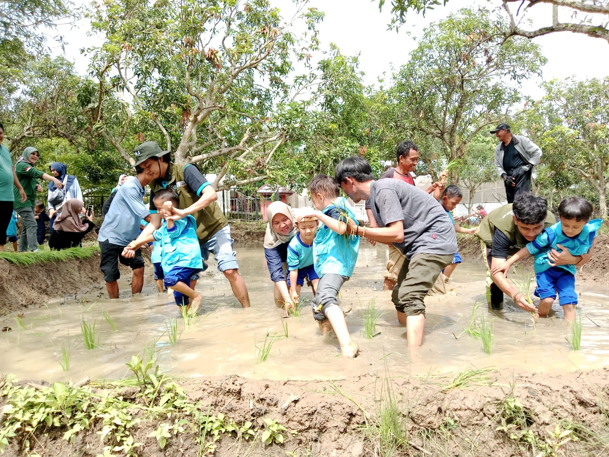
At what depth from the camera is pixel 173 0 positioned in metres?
11.5

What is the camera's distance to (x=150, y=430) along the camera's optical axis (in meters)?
2.19

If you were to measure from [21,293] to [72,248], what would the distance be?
2.19m

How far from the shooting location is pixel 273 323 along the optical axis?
4133mm

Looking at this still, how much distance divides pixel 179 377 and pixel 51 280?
4.86 metres

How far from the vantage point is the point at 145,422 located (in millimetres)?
2203

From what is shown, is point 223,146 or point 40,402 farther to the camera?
point 223,146

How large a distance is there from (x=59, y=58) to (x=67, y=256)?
36.5 ft

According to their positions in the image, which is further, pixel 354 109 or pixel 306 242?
pixel 354 109

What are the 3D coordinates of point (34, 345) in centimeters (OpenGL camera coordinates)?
(-218, -94, -348)

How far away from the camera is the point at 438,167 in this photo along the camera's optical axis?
18219 millimetres

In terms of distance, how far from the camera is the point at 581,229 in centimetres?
355

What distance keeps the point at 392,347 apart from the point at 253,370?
1.12m

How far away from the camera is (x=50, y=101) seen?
13.7 m

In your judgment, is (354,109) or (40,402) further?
(354,109)

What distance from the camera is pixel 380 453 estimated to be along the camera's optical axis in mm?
2061

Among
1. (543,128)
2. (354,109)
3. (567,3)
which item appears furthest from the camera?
(543,128)

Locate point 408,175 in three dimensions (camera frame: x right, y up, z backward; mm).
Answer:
(1242, 633, -5137)

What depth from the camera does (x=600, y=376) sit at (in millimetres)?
2436

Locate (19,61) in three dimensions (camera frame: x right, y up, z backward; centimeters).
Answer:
(-909, 530, -1372)

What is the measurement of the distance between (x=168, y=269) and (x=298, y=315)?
1396 millimetres

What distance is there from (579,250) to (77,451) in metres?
3.86

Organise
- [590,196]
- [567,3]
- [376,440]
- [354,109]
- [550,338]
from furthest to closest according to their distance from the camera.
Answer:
1. [590,196]
2. [354,109]
3. [567,3]
4. [550,338]
5. [376,440]
